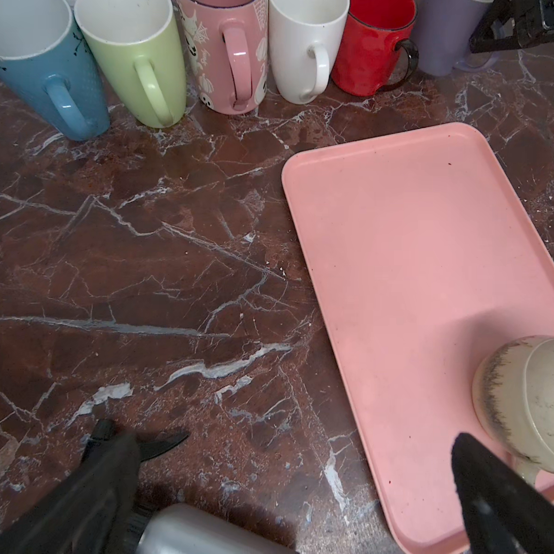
1. If columns are counted from the image's right edge, is the handle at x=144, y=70's column number minus the red mug's negative or positive? Return JSON.
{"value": "positive"}
2. Does a tool sliding straight from the handle to the red mug move toward the image's right edge? Return JSON.
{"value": "yes"}
